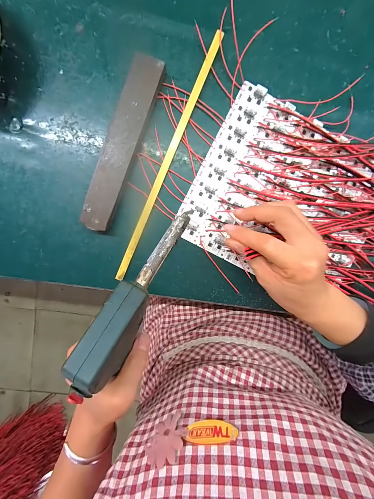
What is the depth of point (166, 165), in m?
0.265
